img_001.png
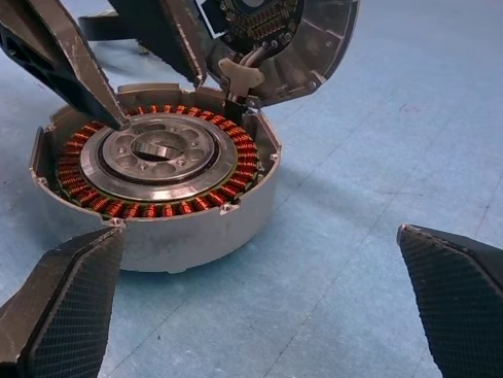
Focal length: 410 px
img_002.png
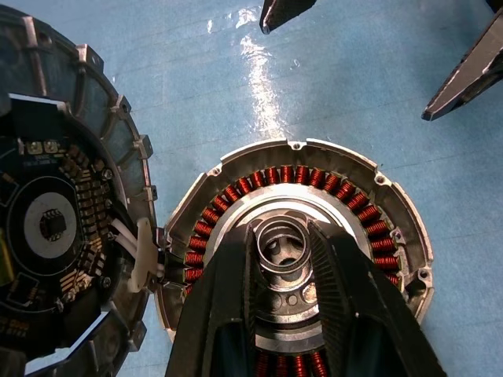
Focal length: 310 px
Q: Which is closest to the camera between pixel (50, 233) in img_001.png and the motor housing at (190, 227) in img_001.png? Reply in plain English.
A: Of the two, pixel (50, 233) in img_001.png and the motor housing at (190, 227) in img_001.png, the one nearest the camera is the motor housing at (190, 227) in img_001.png.
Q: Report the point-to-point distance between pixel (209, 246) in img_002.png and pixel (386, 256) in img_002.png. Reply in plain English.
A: Straight-line distance, pixel (209, 246) in img_002.png to pixel (386, 256) in img_002.png: 6.3 cm.
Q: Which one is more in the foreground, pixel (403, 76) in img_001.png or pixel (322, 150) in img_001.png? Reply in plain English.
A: When pixel (403, 76) in img_001.png and pixel (322, 150) in img_001.png are compared by distance to the camera, the closer is pixel (322, 150) in img_001.png.
